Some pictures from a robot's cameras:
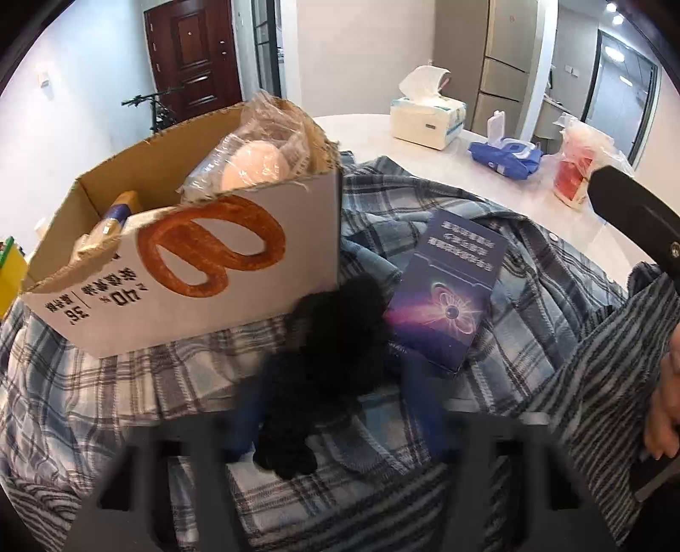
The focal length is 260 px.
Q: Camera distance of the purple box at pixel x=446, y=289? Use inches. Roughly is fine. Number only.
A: 5
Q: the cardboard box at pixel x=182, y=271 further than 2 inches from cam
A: Yes.
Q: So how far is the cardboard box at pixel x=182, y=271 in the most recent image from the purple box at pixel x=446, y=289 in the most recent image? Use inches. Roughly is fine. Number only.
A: 5
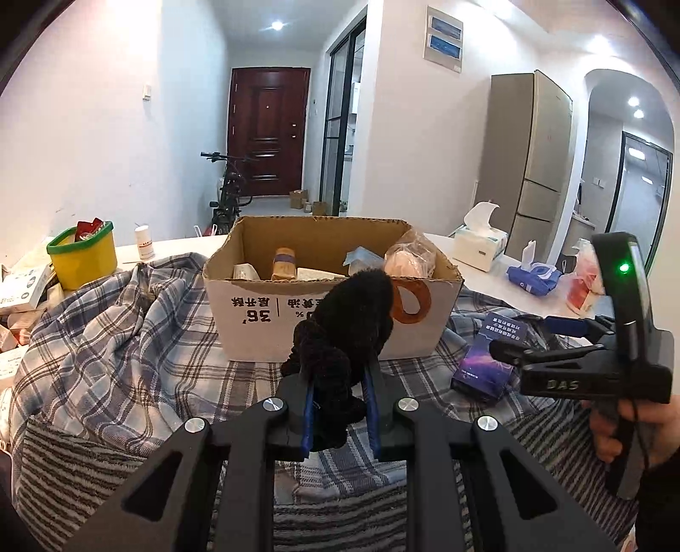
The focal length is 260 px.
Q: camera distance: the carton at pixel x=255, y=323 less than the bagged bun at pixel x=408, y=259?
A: Yes.
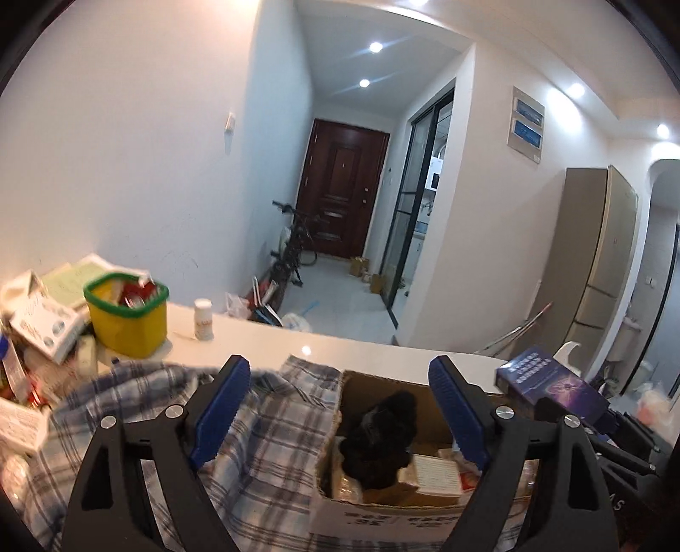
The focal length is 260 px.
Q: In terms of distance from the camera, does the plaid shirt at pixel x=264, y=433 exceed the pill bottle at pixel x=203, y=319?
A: No.
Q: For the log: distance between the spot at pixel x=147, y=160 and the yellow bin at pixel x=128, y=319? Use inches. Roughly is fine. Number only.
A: 23
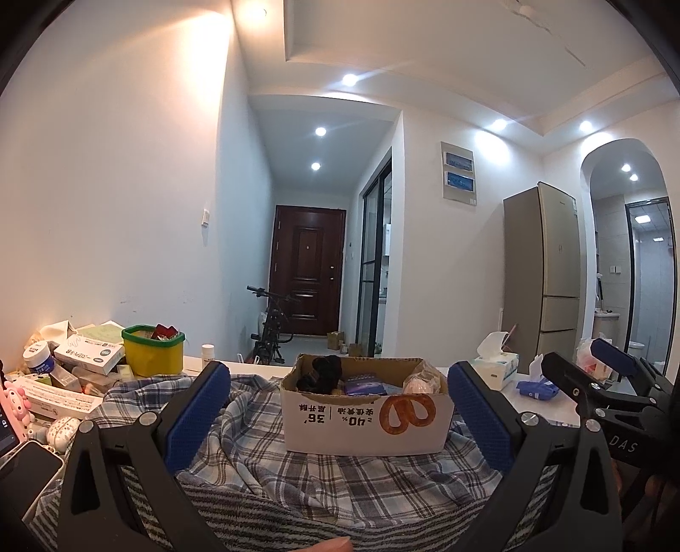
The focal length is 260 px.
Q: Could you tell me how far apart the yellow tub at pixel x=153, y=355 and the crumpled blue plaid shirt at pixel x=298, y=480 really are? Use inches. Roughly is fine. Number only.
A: 14
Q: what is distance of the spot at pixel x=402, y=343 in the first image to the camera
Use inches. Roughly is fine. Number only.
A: 5
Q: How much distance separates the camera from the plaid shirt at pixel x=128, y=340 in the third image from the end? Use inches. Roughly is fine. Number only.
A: 8
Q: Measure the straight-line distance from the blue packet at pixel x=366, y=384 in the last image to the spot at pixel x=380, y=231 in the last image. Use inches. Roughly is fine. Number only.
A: 100
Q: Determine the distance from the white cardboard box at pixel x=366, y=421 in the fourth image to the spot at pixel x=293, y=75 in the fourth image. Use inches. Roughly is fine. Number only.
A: 84
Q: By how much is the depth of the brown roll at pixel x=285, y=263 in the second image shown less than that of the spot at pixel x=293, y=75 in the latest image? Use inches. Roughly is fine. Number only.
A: 48
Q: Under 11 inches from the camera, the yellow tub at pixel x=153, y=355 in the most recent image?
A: No.
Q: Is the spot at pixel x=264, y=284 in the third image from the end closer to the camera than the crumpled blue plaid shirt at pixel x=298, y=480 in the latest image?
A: Yes.
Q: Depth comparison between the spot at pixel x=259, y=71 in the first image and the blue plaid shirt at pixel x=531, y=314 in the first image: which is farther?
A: spot at pixel x=259, y=71 in the first image
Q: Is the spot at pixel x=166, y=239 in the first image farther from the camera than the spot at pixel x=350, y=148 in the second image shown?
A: No.
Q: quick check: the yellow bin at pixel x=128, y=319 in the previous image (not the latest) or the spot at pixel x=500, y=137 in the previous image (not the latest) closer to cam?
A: yellow bin at pixel x=128, y=319 in the previous image (not the latest)
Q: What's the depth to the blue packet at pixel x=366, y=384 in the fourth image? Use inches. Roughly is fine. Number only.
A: 13
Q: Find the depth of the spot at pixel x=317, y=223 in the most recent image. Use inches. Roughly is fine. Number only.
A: 169
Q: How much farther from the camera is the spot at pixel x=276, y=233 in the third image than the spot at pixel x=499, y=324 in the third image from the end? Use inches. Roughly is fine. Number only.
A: 105
